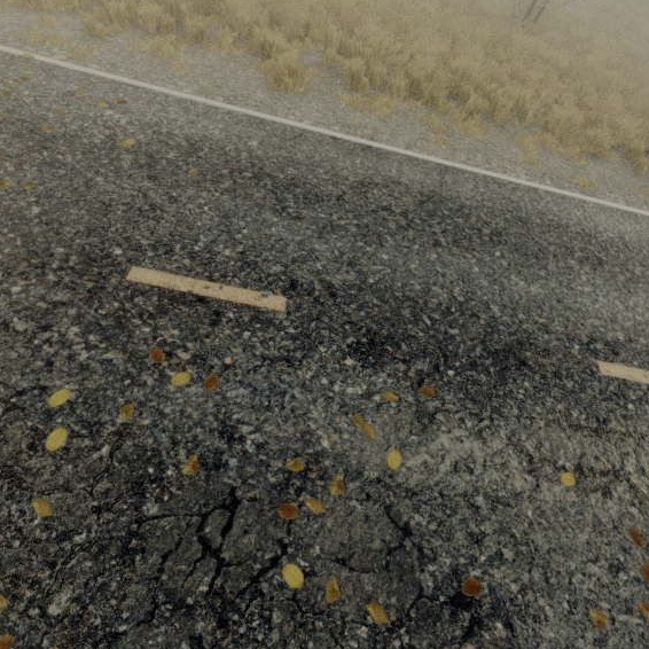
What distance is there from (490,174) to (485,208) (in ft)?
3.65

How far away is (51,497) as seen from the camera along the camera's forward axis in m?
2.40

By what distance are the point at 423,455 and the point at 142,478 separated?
2.18 m

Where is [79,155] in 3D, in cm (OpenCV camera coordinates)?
(-285, -197, 412)

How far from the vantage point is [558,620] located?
2.74 metres

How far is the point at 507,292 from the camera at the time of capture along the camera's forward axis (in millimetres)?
4464

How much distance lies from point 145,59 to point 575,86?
1006cm

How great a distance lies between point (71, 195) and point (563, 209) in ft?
22.7

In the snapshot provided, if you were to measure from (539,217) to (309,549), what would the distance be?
18.3 ft

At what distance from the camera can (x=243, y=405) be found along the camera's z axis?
300cm

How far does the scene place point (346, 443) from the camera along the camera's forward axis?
3.03m

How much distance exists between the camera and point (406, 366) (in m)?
3.56

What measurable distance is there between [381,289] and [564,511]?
2532mm

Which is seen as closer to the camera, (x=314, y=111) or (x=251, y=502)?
(x=251, y=502)

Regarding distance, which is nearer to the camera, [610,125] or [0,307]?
[0,307]

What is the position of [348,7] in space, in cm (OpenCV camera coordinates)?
(56, -774, 877)

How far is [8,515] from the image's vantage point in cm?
230

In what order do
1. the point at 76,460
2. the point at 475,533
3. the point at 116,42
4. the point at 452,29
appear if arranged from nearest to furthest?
the point at 76,460 < the point at 475,533 < the point at 116,42 < the point at 452,29

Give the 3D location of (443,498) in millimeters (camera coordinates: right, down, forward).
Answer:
(936, 1375, 2983)

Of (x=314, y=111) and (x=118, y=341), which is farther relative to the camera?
(x=314, y=111)

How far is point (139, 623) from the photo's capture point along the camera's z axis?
7.22ft

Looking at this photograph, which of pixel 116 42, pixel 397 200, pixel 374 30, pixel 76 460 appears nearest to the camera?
pixel 76 460

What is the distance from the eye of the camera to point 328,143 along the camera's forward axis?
5563 millimetres
